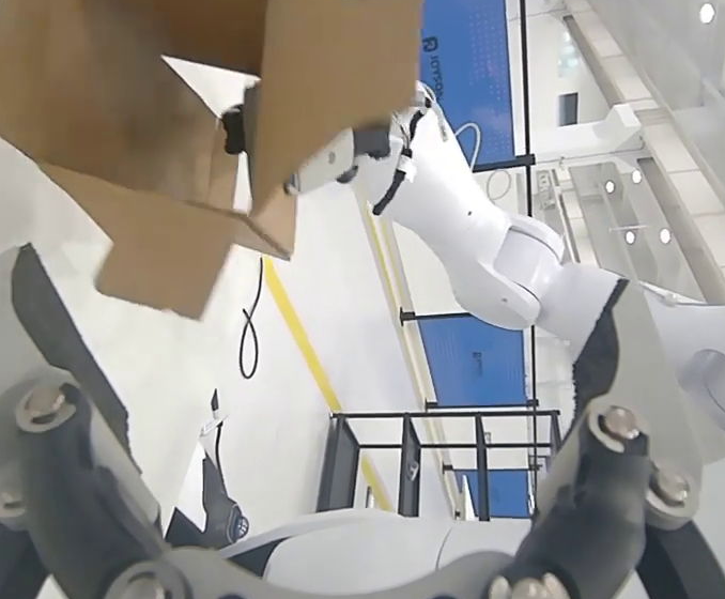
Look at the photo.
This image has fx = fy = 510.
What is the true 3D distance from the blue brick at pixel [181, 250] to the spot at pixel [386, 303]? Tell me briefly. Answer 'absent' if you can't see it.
absent

